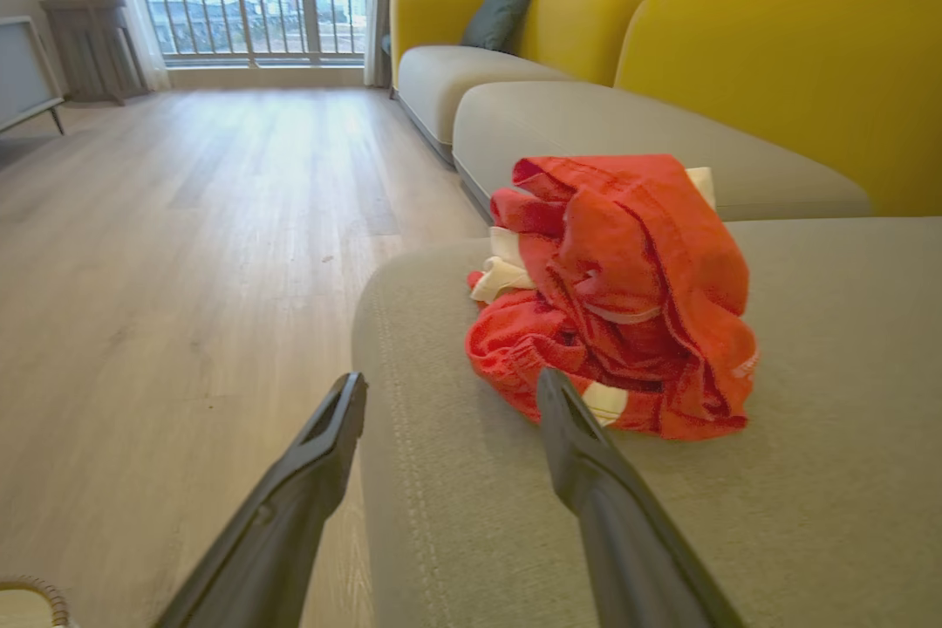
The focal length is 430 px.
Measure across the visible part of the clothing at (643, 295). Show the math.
Physical size ~ 19.7 cm
Edges: (470, 288), (747, 300)
Apparent size = sqrt((747 - 470)**2 + (300 - 288)**2) = 277 px
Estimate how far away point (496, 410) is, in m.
0.29
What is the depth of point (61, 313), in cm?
95.6
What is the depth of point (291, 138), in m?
2.13
